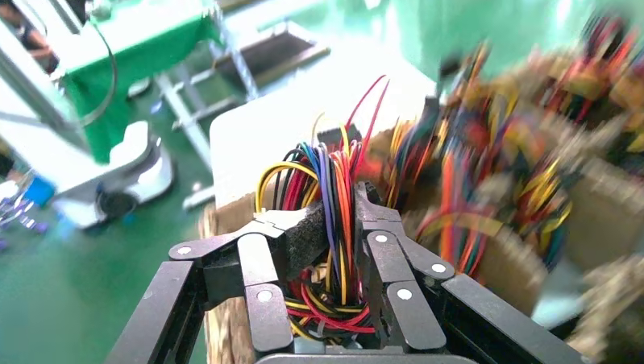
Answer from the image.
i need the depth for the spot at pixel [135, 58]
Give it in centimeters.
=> Its depth is about 130.5 centimeters.
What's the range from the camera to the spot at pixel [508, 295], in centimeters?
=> Its depth is about 24.7 centimeters.
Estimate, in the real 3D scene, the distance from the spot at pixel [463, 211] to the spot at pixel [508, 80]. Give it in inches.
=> Approximately 5.1 inches.
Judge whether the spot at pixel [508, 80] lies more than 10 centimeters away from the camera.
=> yes
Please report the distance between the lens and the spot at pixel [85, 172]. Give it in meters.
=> It's 1.612 meters away.
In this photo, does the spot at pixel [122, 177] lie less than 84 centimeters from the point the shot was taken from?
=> no
